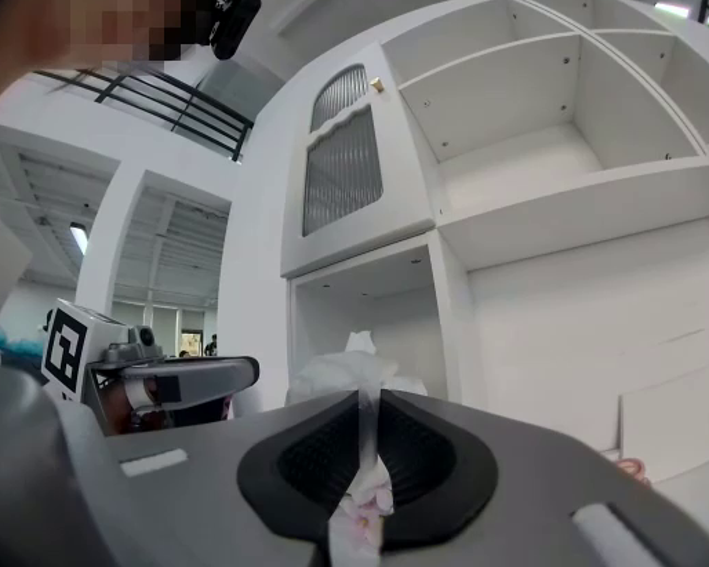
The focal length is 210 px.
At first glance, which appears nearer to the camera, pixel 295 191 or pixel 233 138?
pixel 295 191

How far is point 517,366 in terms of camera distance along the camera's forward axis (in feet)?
1.078

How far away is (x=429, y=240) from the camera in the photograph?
0.773ft

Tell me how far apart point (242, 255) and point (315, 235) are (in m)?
1.157

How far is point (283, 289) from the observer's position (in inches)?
34.72

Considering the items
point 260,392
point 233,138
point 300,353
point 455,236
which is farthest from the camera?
point 233,138

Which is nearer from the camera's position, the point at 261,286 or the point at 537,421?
the point at 537,421

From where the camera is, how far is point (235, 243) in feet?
4.664

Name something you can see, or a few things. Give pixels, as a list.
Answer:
- crumpled pack (353, 371)

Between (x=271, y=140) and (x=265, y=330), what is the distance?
1.452 m

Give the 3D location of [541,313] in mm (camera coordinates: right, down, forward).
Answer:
(365, 61, 316)

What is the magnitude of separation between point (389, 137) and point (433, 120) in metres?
0.204

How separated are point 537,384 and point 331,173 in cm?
57.4

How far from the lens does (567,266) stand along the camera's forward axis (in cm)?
29.1

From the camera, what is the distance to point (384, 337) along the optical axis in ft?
1.699

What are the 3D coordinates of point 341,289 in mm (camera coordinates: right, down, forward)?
(-27, 11, 426)

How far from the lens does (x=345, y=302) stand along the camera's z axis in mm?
487

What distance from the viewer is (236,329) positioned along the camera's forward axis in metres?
1.188
